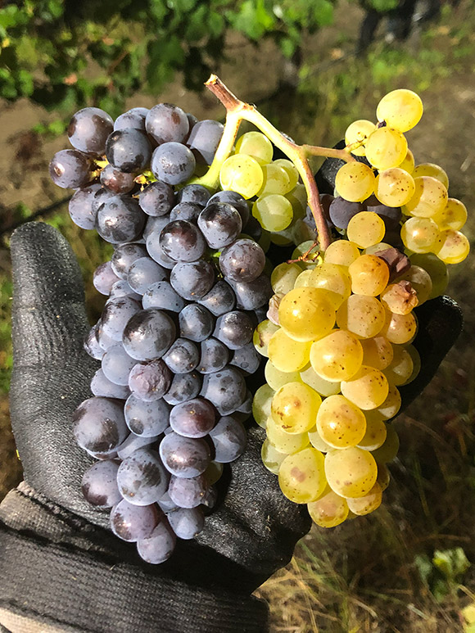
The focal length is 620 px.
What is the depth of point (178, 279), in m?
0.154
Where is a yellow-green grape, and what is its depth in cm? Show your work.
Location: (303, 476)
Endpoints: (295, 502), (311, 448)
Apparent span = √((311 - 295)² + (502 - 448)²) = 56 px
Actual span ≈ 1.5 cm
Depth = focal length · actual span / apparent span = 620 · 1.5 / 56 = 16.6 cm
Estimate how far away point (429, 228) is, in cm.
16.4
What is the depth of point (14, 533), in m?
0.185
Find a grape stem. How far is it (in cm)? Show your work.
Location: (279, 142)
Endpoints: (205, 84), (330, 237)
Apparent span = √((330 - 205)² + (237 - 84)²) = 198 px
Actual span ≈ 5.2 cm
Depth = focal length · actual span / apparent span = 620 · 5.2 / 198 = 16.3 cm
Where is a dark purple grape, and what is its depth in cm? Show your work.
Location: (142, 477)
Endpoints: (140, 504), (145, 448)
Apparent span = √((145 - 140)² + (504 - 448)²) = 56 px
Actual span ≈ 1.5 cm
Depth = focal length · actual span / apparent span = 620 · 1.5 / 56 = 16.6 cm
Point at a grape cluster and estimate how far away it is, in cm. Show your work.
Location: (162, 320)
Endpoints: (156, 107), (169, 556)
Apparent span = √((169 - 156)² + (556 - 107)²) = 449 px
Actual span ≈ 11.8 cm
Depth = focal length · actual span / apparent span = 620 · 11.8 / 449 = 16.3 cm
